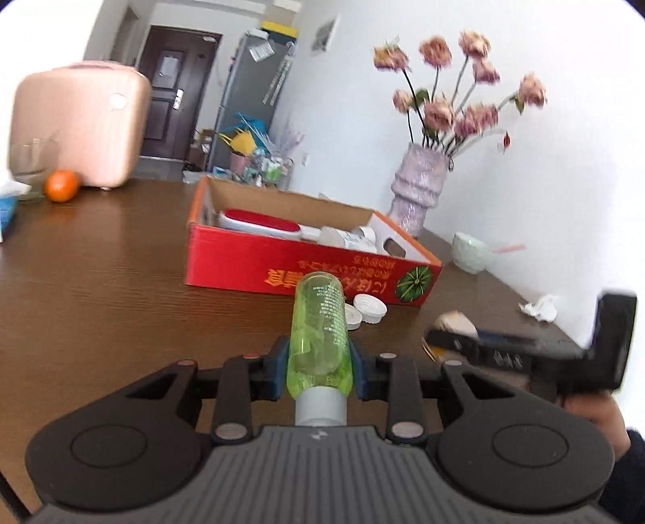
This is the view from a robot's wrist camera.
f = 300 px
Q1. What's the distance to the spot at (224, 60) from the camera position? Round it.
A1. 354cm

Q2. Is the spot at (366, 240) in excess of 33cm from the lens? Answer yes or no.
A2. yes

Q3. Report the point-to-point distance between the spot at (435, 421) and the spot at (224, 60). Round it.
A3. 490cm

Q4. What's nearer the camera in this picture, the spot at (461, 181) or the spot at (217, 382)?
A4. the spot at (217, 382)

Q5. Quick check: how far is the spot at (278, 275) from the spot at (217, 382)? Round it.
A5. 23cm

